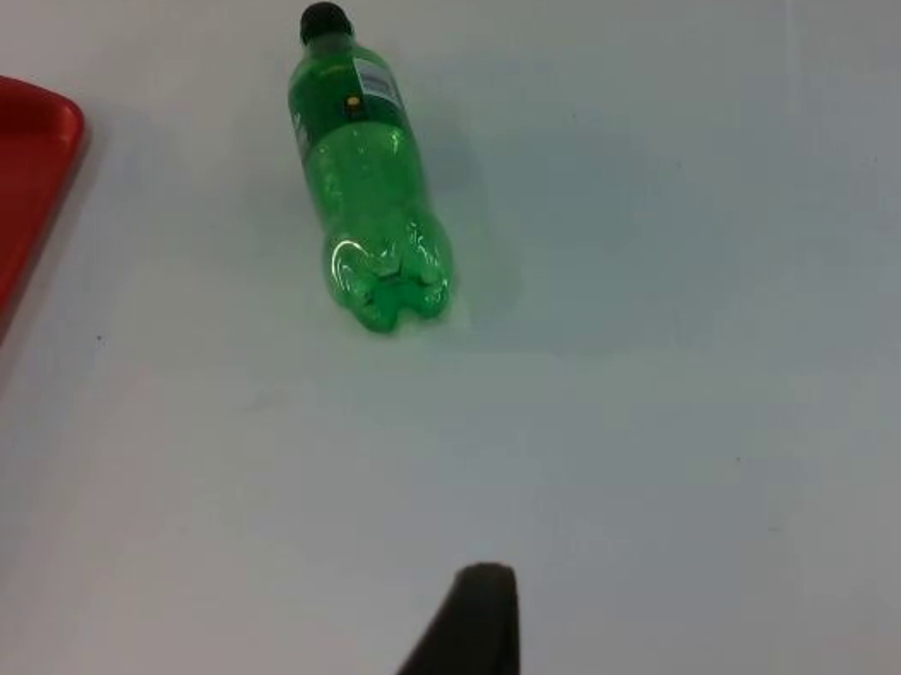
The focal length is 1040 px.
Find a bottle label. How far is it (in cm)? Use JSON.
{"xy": [348, 89], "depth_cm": 52.9}
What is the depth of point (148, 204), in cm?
58.5
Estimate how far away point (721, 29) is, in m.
0.670
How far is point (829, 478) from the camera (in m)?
0.454
